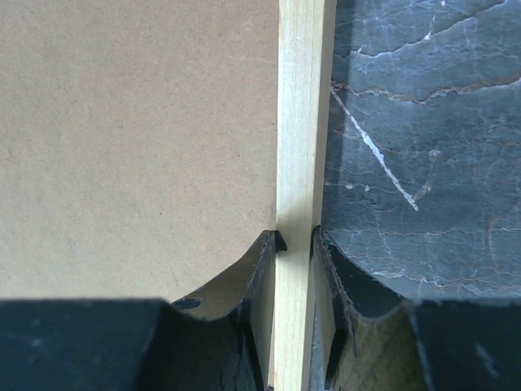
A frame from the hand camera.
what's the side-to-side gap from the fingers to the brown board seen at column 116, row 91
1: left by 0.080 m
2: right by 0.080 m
1
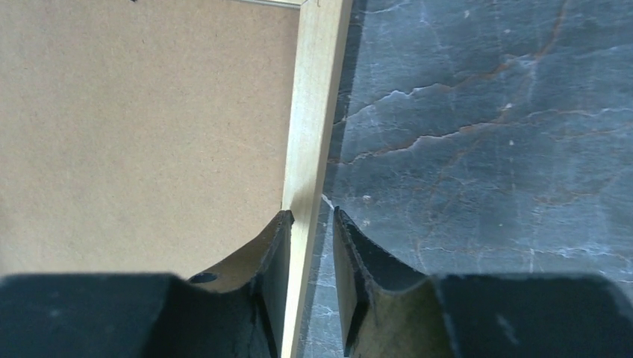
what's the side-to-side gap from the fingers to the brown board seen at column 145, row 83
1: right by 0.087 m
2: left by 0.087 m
2
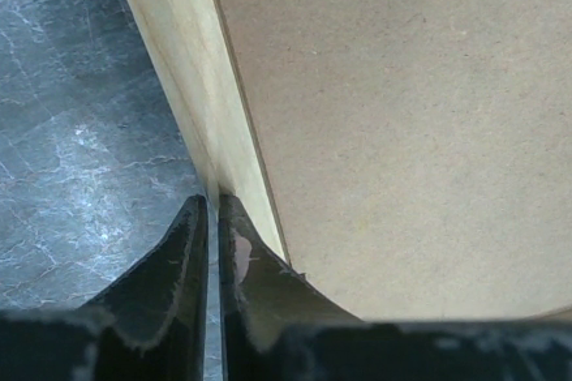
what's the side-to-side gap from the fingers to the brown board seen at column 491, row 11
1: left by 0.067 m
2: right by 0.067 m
2
